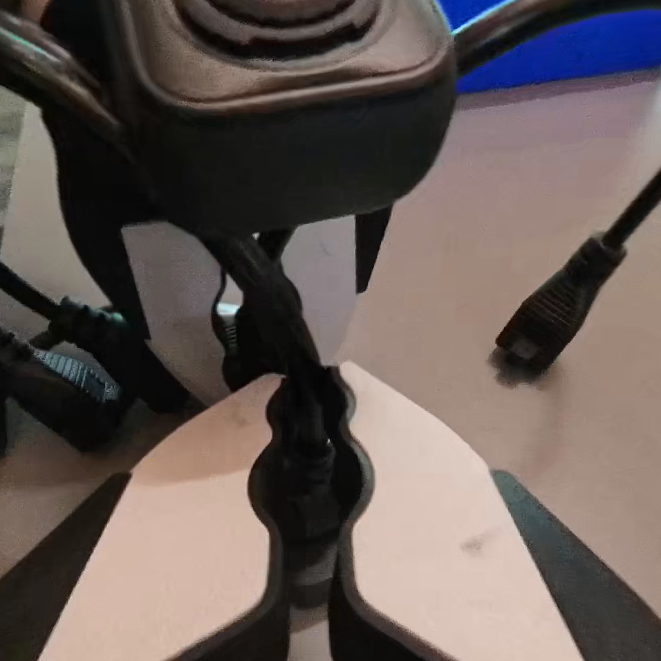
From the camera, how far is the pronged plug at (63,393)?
8.9 in

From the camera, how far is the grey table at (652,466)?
9.3 in

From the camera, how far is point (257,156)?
2.9 in

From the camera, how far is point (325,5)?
3.0 in

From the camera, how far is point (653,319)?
11.8 in

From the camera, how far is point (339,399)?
4.7 in

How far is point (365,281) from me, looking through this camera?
7.8 in

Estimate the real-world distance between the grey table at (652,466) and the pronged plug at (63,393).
9.8 in

